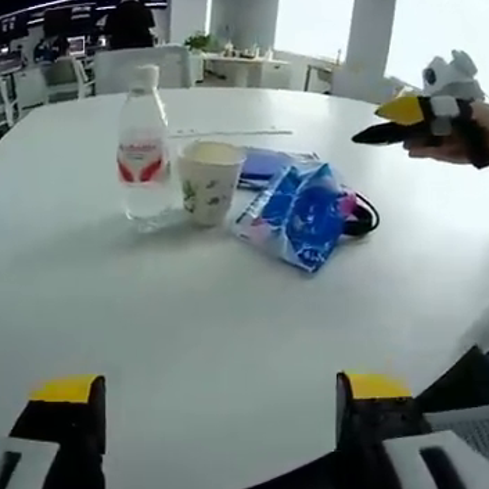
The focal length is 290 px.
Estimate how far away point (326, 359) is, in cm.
21.2
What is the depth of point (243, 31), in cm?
418.3
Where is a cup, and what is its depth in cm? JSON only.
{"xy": [209, 165], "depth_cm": 27.8}
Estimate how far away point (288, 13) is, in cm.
315.2
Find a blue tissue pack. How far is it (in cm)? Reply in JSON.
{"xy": [297, 218], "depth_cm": 31.3}
